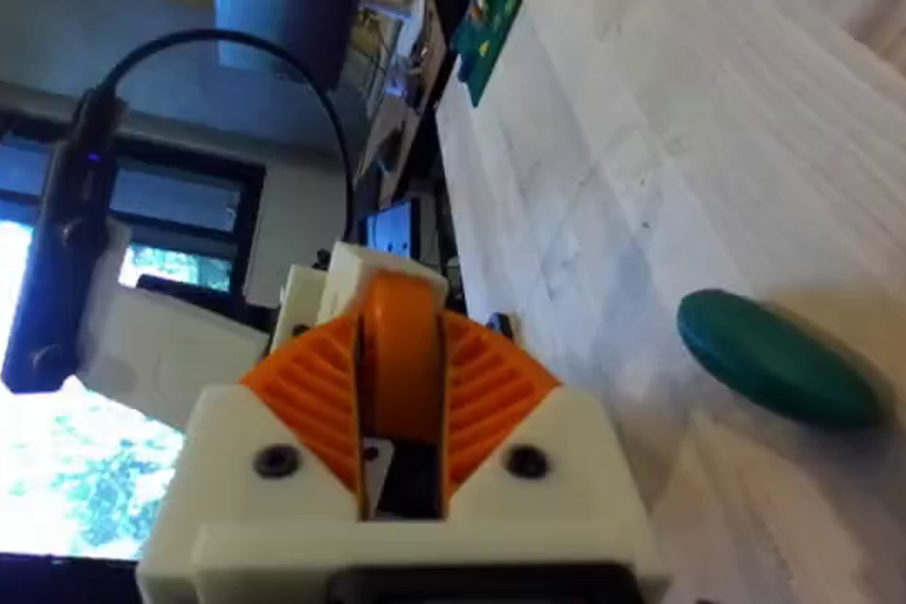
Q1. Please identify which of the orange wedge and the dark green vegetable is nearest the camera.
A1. The orange wedge.

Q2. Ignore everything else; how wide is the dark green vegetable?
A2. Approx. 3.3 cm.

